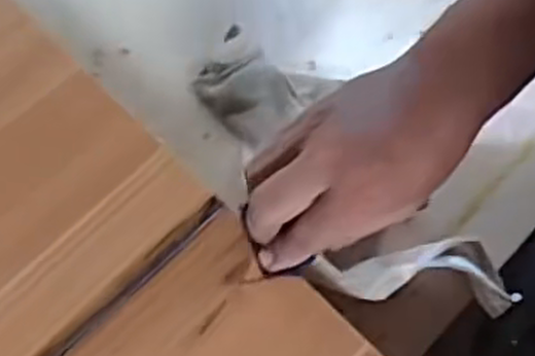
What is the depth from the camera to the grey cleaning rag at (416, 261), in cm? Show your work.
Opposite edges: (306, 273), (510, 294)
Actual size across the view ≈ 14.5 cm
Size in pixels = √((510 − 306)² + (294 − 273)²) = 205 px
Focal length ≈ 800 px
Distance from the camera = focal length × actual size ÷ size in pixels = 800 × 14.5 ÷ 205 = 56.6 cm
